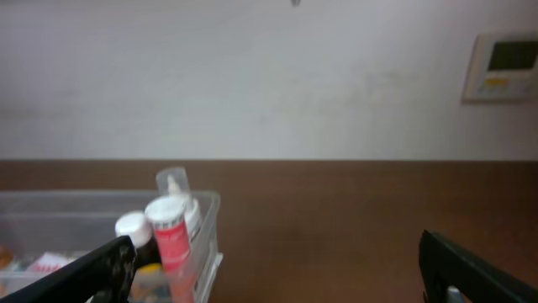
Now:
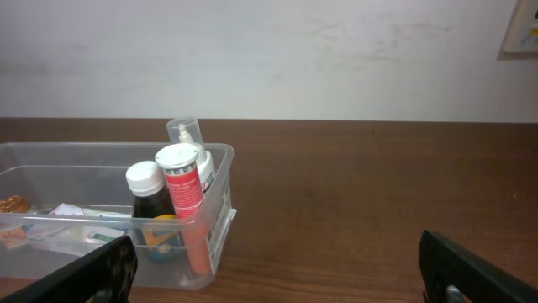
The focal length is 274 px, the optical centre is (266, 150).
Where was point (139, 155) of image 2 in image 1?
[126, 201]
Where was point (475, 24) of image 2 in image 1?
[438, 75]
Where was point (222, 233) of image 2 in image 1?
[208, 281]
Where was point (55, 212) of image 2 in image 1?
[38, 262]
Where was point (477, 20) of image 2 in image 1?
[439, 71]
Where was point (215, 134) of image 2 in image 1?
[203, 176]
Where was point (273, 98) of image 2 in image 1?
[258, 139]
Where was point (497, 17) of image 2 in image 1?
[455, 69]
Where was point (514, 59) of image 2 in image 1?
[474, 104]
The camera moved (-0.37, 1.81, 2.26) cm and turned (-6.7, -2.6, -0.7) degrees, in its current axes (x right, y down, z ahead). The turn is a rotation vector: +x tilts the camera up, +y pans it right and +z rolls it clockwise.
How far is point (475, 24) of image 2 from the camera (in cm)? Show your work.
Same point in image 1: (438, 75)
Lens distortion: small
With the camera's turn undone = (438, 75) rotated by (6.7, 2.6, 0.7) degrees = (465, 39)
Parallax in y = 39 - 24 = 15 px
Pixels from centre = 39 - 150 = -111 px
Depth = (focal length * move down - pixels from centre * move ahead) / parallax = (274 * 1.81 - (-111) * 2.26) / 15 = (495.94 - (-250.86)) / 15 = 746.8 / 15 = 49.8 cm
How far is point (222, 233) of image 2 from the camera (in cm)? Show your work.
Same point in image 1: (208, 281)
Lens distortion: small
With the camera's turn undone = (208, 281) rotated by (6.7, 2.6, 0.7) degrees = (222, 242)
Parallax in y = 242 - 233 = 9 px, too small to triangulate
Estimated depth ≈ 31.1 cm
